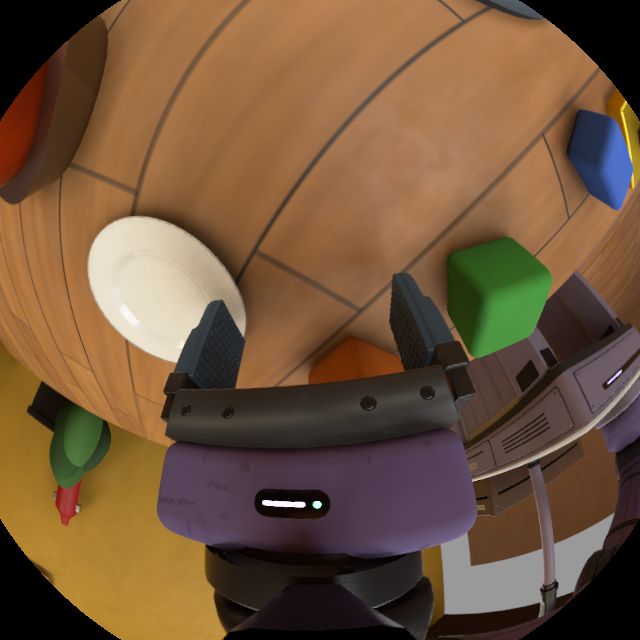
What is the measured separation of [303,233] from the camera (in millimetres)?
126

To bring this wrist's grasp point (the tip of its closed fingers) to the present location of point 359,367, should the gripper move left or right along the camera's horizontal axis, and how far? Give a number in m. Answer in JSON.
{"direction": "right", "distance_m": 0.035}

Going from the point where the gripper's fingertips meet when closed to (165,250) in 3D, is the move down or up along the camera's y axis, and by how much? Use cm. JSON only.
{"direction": "up", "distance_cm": 3.8}

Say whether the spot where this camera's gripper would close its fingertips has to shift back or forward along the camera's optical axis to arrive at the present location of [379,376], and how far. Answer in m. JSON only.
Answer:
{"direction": "back", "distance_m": 0.065}

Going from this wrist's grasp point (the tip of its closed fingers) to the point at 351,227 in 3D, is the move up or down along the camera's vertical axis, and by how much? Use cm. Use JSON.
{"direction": "up", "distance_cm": 4.9}

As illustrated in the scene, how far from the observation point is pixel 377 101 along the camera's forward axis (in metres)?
0.072

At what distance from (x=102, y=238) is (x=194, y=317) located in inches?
3.84

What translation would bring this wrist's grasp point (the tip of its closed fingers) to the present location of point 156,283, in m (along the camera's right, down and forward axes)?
(-0.115, -0.022, 0.005)

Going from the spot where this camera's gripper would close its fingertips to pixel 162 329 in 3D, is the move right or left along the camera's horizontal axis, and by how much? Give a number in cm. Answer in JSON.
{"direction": "left", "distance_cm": 13.6}

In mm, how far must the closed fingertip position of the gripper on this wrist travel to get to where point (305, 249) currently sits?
38

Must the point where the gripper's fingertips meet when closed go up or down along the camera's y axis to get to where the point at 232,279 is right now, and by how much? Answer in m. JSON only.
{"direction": "up", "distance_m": 0.020}

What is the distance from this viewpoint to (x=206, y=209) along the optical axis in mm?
110

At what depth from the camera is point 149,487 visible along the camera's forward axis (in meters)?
1.077

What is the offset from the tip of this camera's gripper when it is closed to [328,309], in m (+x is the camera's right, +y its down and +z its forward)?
(0.012, -0.003, 0.038)

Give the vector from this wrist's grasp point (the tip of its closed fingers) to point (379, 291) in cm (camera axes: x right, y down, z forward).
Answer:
(4.9, -1.5, 2.8)

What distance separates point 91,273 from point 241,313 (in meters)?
0.138

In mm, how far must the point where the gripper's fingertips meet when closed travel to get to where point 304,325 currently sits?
50

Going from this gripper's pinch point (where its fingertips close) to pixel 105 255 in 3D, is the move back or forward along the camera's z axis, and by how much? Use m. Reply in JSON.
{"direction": "back", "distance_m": 0.025}

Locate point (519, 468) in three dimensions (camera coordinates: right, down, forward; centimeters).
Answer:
(67.8, 50.5, 43.6)

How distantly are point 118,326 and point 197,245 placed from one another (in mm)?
137
